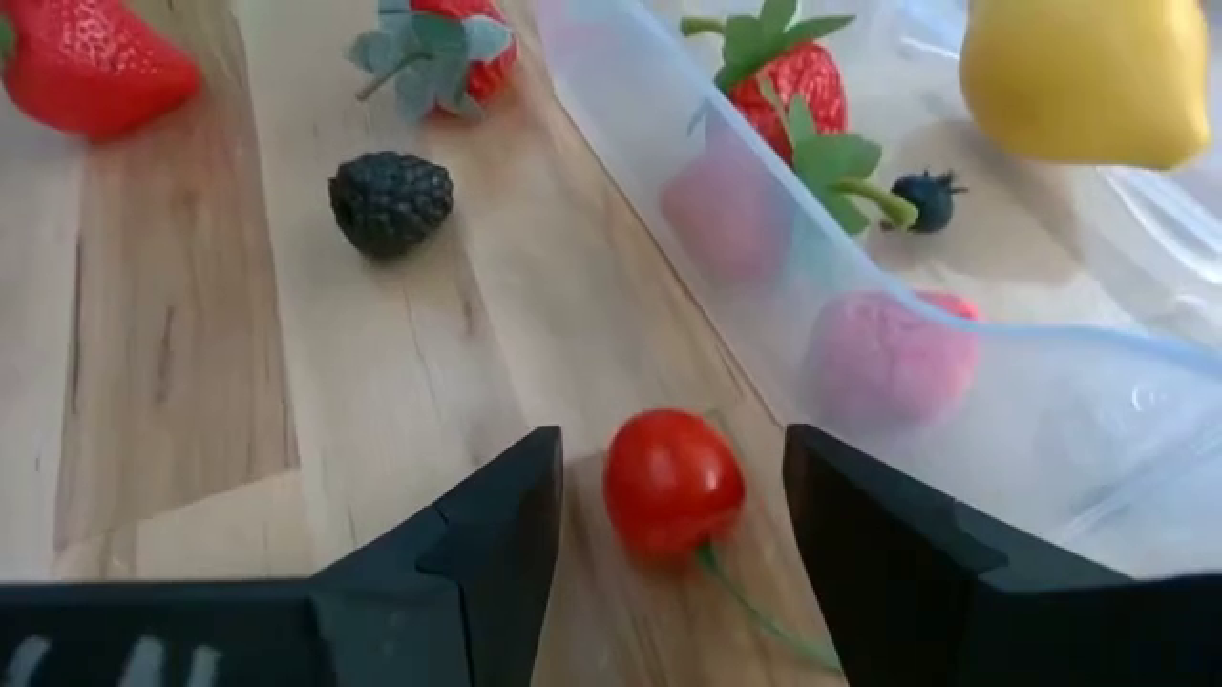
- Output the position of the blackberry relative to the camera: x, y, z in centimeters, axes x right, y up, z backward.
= -5.0, 3.2, -13.6
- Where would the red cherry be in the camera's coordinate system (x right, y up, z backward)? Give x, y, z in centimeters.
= 0.8, -2.2, -10.1
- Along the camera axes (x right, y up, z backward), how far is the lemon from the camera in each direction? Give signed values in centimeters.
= 9.8, 5.9, -13.1
